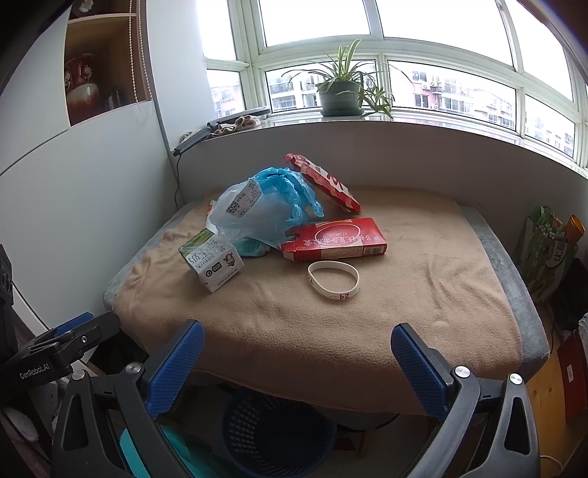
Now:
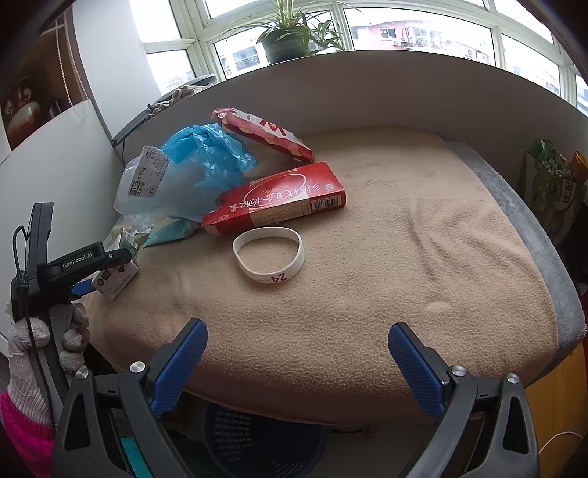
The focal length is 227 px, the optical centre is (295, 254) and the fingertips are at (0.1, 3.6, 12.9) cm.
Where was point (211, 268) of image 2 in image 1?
[288, 284]
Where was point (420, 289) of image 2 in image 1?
[430, 312]
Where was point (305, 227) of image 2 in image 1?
[357, 265]
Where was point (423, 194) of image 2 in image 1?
[438, 251]
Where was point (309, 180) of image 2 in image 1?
[362, 231]
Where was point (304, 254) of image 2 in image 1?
[359, 284]
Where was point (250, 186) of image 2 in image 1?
[317, 227]
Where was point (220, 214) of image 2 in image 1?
[297, 245]
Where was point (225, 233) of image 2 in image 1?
[298, 260]
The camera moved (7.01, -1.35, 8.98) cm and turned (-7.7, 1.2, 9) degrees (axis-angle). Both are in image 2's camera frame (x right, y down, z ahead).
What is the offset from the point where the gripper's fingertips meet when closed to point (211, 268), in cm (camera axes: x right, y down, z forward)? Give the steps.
Same point in image 1: (288, 284)
Lens distortion: small
Corrected for the turn = (288, 284) rotated by (7.7, -1.2, -9) degrees = (286, 255)
Parallax in x = 286 - 211 = 75 px
Pixels from centre = 286 - 295 = -9 px
Depth = (focal length * move right - pixels from centre * move ahead) / parallax = (227 * 7.01 - (-9) * 8.98) / 75 = (1591.27 - (-80.82)) / 75 = 1672.09 / 75 = 22.3 cm
Right of the camera ~ -8.6 cm
Down from the camera ~ 1.4 cm
From the fingertips = (right, down, depth) - fingertips = (-8.6, 1.4, 22.3) - (0.1, 3.6, 12.9) = (-8.7, -2.2, 9.4) cm
Is that point where the fingertips would close? no
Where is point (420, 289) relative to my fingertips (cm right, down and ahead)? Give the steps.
Same point in image 1: (430, 312)
Lens distortion: too large to triangulate
Estimated depth ~ 14.9 cm
Right of the camera ~ 9.3 cm
Down from the camera ~ 2.6 cm
From the fingertips = (right, down, depth) - fingertips = (9.3, 2.6, 14.9) - (0.1, 3.6, 12.9) = (9.2, -1.0, 2.0) cm
Is that point where the fingertips would close? no
